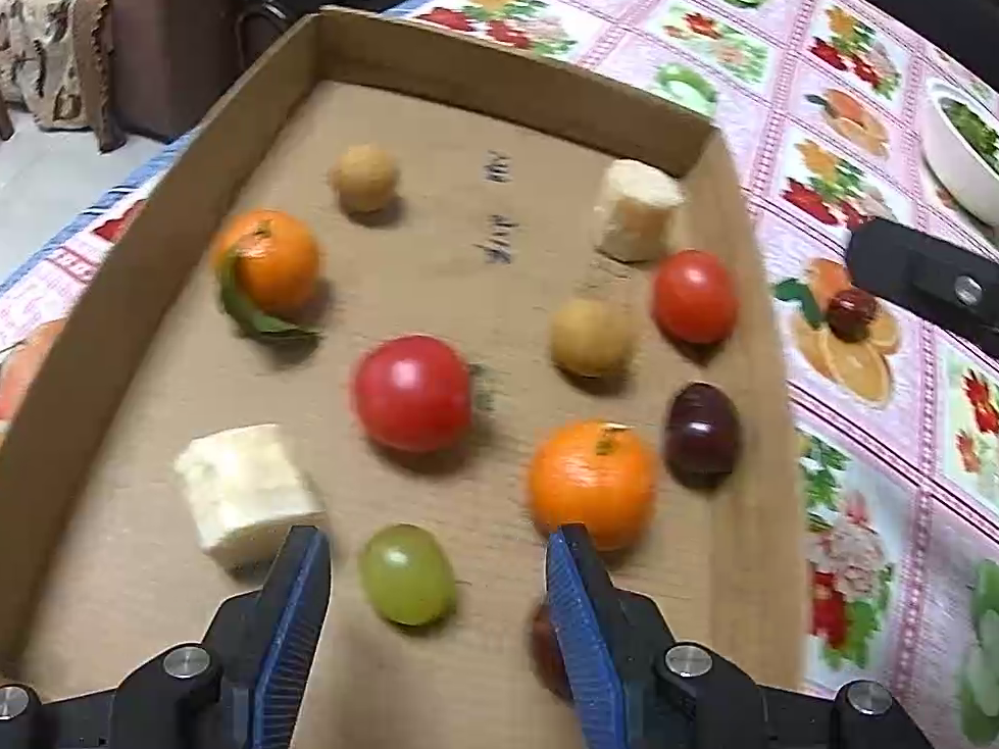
<question>Is the green grape at (x=407, y=577) more than 0.4 in in width?
Options: No | Yes</question>
<answer>Yes</answer>
<question>Using the green grape at (x=407, y=577) as the anchor, which vertical direction in the image is the shallow cardboard box at (x=430, y=747)? Answer up or down.
Options: down | up</question>
<answer>down</answer>
